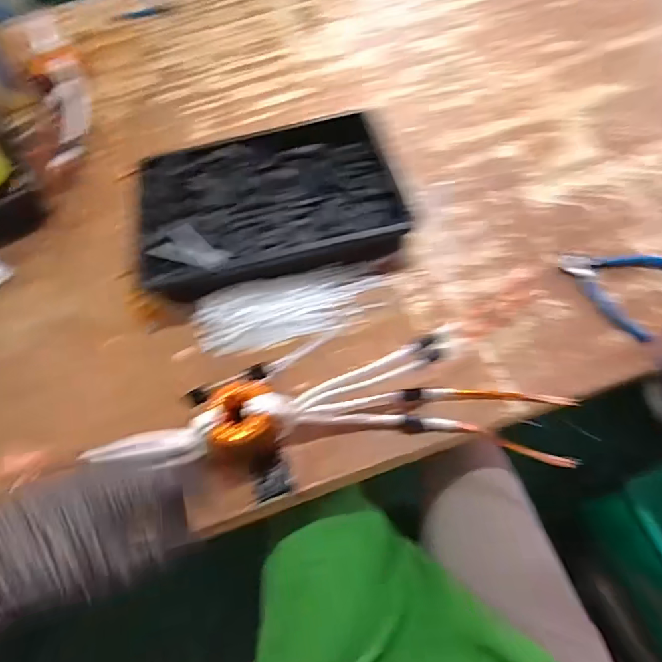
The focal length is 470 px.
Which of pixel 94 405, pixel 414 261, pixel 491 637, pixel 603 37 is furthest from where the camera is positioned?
pixel 603 37

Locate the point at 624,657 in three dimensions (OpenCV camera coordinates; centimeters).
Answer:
(57.6, 64.2, 92.5)

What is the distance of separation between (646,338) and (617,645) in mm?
772

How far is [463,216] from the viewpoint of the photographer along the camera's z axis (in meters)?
0.666

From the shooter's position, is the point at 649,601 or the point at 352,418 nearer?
the point at 352,418

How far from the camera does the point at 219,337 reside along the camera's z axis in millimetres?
608

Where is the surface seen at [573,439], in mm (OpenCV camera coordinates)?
(572, 256, 1110)

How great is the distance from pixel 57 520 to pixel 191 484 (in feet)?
0.792

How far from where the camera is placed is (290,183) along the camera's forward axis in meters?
0.680

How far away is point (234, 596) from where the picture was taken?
85.6cm

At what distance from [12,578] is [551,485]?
4.032 feet

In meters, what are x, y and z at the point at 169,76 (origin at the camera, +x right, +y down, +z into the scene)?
(-0.312, -0.492, 0.912)

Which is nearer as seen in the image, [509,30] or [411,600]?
[411,600]

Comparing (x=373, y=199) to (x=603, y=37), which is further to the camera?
(x=603, y=37)

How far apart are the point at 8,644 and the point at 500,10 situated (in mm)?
1291

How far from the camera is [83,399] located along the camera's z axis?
57.0 centimetres

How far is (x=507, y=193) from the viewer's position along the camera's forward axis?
67.6 centimetres

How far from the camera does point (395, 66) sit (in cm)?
85.6

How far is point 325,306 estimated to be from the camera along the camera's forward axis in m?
0.616

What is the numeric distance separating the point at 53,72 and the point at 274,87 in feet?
1.253

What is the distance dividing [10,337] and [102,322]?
11.8cm

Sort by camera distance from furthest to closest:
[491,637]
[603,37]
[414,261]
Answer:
[603,37] → [414,261] → [491,637]

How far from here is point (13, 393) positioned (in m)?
0.573
